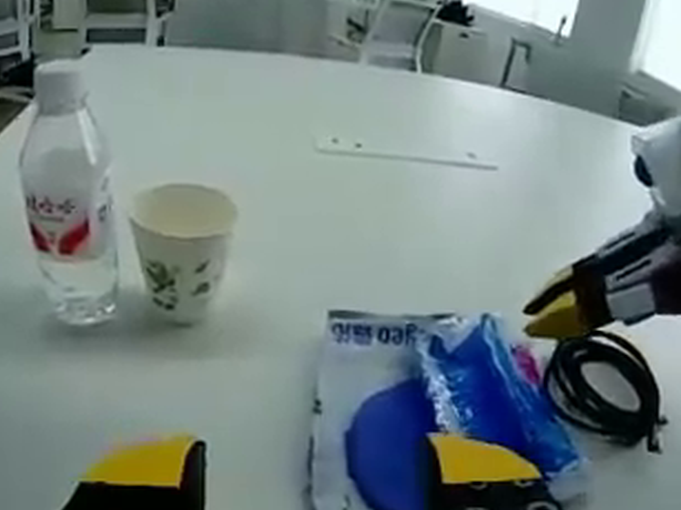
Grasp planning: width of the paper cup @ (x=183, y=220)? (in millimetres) approx. 58 millimetres
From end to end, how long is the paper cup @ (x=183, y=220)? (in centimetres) approx. 9.6 centimetres
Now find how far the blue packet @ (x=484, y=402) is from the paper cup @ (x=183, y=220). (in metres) approx. 0.237 metres
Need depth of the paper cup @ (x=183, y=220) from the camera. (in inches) approx. 12.7 inches
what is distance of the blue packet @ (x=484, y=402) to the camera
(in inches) approx. 10.5 inches
